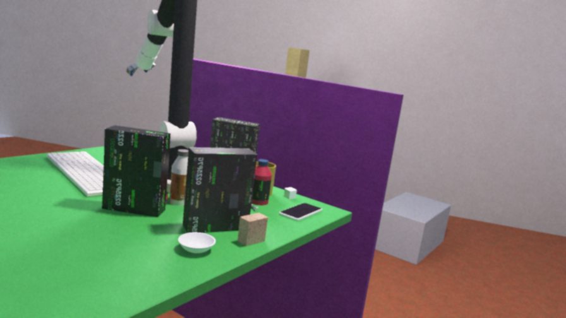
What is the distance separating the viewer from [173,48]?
1.365 m

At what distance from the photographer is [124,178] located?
1.218 meters

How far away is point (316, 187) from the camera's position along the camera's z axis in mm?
1778

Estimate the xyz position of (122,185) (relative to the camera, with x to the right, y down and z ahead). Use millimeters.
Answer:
(-418, 70, 1223)

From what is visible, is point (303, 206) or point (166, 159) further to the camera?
point (303, 206)

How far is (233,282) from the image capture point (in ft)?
6.864

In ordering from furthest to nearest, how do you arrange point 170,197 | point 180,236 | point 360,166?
point 360,166
point 170,197
point 180,236

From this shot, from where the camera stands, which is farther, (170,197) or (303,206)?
(303,206)

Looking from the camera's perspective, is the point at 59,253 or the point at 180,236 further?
the point at 180,236

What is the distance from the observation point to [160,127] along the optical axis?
143.4 centimetres

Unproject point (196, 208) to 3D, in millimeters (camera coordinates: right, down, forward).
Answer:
(-211, 121, 1149)

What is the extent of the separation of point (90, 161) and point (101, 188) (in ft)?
0.962

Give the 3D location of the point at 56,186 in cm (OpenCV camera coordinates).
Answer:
(-65.7, 8.0, 136.5)

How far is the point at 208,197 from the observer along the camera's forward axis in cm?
115.4

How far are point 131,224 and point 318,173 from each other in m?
0.795

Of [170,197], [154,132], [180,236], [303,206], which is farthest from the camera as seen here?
[303,206]

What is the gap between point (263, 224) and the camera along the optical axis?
1.151m

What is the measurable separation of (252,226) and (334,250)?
2.348 ft

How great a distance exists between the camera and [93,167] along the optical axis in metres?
1.529

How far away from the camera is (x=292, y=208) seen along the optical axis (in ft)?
4.627

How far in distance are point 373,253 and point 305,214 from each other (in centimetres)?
44.0

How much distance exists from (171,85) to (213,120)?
23.0 cm

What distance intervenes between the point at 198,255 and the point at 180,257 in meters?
0.040
